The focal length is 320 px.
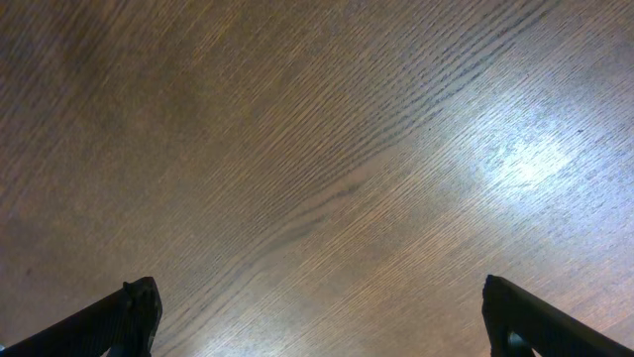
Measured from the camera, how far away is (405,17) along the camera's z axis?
194mm

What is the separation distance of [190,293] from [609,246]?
0.356 metres

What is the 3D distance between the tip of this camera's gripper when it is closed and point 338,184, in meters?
0.144

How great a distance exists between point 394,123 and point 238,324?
0.217m

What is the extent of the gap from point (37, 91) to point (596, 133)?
0.380 metres

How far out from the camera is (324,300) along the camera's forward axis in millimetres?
277

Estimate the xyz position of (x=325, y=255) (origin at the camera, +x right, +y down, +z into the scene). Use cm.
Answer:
(0.9, 6.3, 25.8)

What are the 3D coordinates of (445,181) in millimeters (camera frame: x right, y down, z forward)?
(97, 4, 238)

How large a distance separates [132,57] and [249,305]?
209 millimetres

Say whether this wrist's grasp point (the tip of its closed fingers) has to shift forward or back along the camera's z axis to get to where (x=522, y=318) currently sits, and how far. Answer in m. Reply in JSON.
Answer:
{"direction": "back", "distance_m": 0.022}

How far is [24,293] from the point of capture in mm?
261

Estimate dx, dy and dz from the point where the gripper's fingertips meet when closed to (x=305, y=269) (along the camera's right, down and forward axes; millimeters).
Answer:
(-7, 40, 168)

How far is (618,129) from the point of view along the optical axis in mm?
229

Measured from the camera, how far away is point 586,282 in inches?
11.20

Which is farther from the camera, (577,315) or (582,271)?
(577,315)

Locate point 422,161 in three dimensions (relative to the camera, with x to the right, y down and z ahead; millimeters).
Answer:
(78, -12, 231)

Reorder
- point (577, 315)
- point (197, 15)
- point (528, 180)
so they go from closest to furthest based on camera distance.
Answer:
point (197, 15)
point (528, 180)
point (577, 315)

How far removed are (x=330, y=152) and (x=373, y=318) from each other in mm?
163

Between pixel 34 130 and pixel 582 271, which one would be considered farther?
pixel 582 271

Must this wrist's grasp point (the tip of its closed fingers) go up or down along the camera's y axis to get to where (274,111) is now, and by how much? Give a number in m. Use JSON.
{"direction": "up", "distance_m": 0.078}

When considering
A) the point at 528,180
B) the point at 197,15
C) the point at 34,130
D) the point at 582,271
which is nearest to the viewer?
the point at 197,15

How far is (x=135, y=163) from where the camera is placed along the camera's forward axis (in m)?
0.222

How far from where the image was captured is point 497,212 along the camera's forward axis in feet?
0.824

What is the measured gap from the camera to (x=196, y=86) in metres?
0.204

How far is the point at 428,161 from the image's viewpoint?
9.10 inches

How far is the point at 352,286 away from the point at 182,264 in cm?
14.0

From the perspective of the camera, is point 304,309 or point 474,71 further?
point 304,309
